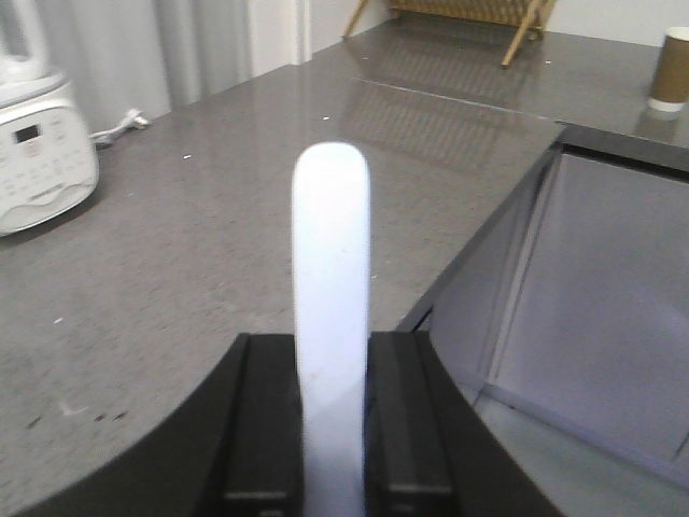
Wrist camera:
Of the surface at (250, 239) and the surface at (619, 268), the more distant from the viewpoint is the surface at (619, 268).
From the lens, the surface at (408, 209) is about 0.733 m away.
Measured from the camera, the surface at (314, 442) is 0.097 m away.
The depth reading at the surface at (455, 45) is 1.343 m.
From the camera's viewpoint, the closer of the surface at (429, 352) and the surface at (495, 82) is the surface at (429, 352).
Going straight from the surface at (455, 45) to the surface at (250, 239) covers 0.926 m.
